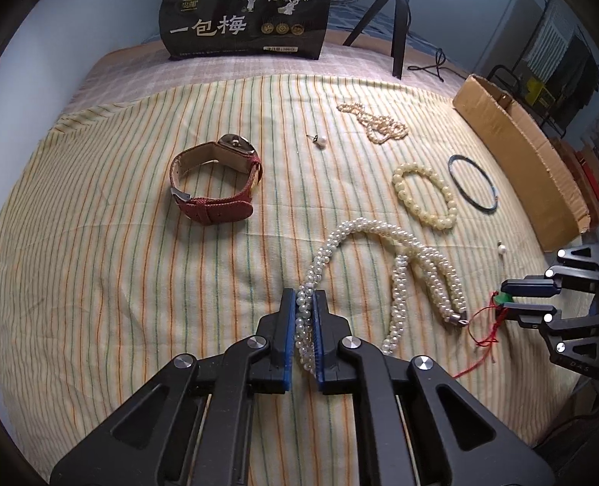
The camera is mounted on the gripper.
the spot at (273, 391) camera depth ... 68 millimetres
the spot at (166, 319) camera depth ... 110 millimetres
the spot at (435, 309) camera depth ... 131 millimetres
